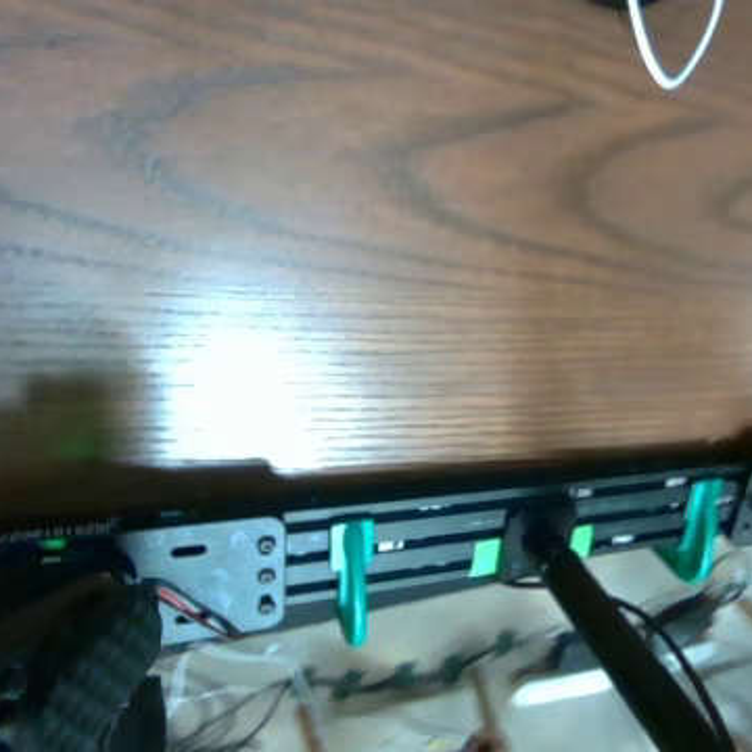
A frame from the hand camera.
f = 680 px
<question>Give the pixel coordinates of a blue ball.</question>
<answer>The camera can't see the blue ball from here.</answer>
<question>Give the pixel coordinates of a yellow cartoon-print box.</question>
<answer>No yellow cartoon-print box in view, so I can't say.</answer>
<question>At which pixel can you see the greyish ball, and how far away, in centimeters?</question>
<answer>I can't see the greyish ball here.</answer>
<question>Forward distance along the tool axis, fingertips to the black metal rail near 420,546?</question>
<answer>Approx. 22.7 cm.</answer>
